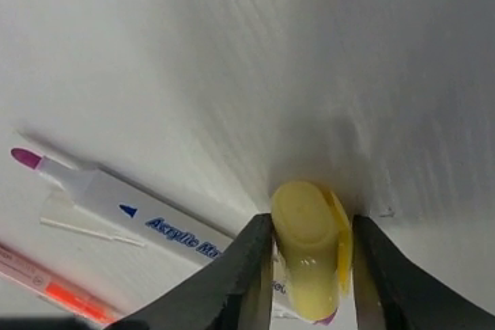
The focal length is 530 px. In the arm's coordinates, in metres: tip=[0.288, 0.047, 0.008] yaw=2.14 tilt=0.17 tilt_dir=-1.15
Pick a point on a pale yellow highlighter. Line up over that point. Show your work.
Pale yellow highlighter: pixel (310, 223)
Spot straight below the gripper: (311, 224)
Error right in the image ~ 0.001 m
Error up in the image ~ 0.013 m
Image right, in the arm's axes = (cos(yaw), sin(yaw)) = (cos(2.14), sin(2.14)) = (-0.539, 0.842)
Image up, in the arm's axes = (-sin(yaw), cos(yaw)) = (-0.842, -0.539)
Move = error right * image right + error up * image up = 0.001 * (-0.539, 0.842) + 0.013 * (-0.842, -0.539) = (-0.011, -0.006) m
Target = tip + move = (0.288, 0.047) + (-0.011, -0.006) = (0.277, 0.041) m
Distance to move = sqrt((-0.011)**2 + (-0.006)**2) = 0.013 m
Lined up before moving (within 0.02 m)? 0.013 < 0.02, so yes
